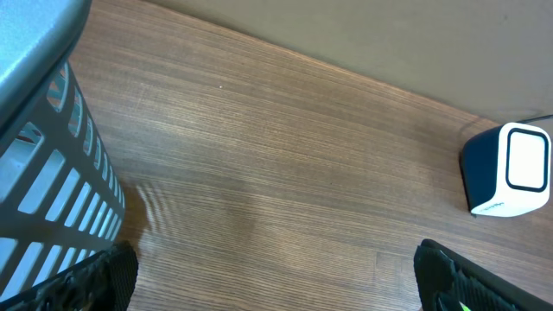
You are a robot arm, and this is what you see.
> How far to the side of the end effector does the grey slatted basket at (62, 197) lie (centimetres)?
Estimate: 11.0 cm left.
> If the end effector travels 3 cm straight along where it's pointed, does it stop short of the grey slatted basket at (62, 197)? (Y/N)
Y
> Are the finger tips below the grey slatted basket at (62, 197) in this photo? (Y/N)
Y.
